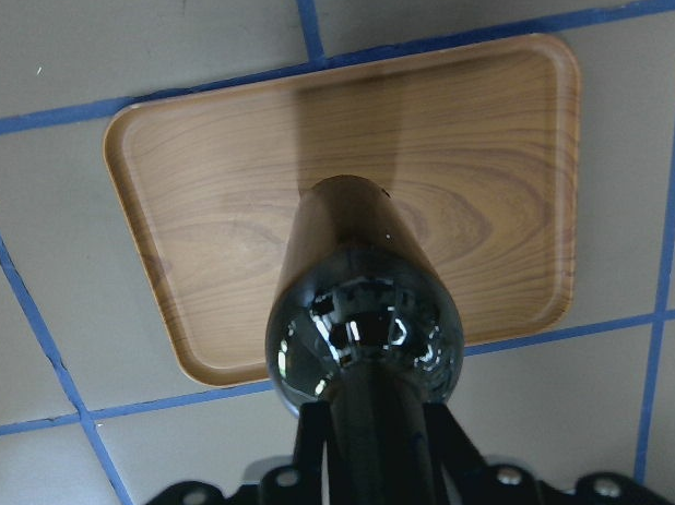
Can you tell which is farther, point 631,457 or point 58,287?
point 631,457

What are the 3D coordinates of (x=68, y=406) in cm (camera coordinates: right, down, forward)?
(-22.3, 12.8, 41.8)

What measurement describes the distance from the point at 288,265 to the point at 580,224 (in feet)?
0.87

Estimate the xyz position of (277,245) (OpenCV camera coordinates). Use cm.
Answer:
(-4.3, -0.5, 37.0)

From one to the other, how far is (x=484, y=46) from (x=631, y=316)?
0.26m

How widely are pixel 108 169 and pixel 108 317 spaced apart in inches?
4.76

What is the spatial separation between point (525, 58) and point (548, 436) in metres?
0.34

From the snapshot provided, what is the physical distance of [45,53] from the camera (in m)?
0.31

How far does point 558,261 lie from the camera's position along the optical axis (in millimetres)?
389

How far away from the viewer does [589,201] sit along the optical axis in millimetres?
374

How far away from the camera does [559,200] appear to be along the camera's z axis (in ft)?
1.21

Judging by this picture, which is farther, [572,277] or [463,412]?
[463,412]

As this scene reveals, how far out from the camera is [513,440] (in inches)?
18.37

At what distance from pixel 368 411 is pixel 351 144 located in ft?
0.78

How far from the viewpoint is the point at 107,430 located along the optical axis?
0.43m

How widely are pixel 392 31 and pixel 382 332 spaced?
225mm

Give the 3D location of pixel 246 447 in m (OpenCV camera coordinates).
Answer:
(-0.081, 0.174, 0.450)

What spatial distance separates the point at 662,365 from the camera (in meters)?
0.44

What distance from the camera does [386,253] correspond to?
0.19m

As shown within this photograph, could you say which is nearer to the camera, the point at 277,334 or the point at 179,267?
the point at 277,334

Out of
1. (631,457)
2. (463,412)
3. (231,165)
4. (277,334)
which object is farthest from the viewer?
(631,457)

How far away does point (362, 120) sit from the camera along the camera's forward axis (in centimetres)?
33.6

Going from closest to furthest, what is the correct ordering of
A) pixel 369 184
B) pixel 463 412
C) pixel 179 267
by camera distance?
pixel 369 184 < pixel 179 267 < pixel 463 412
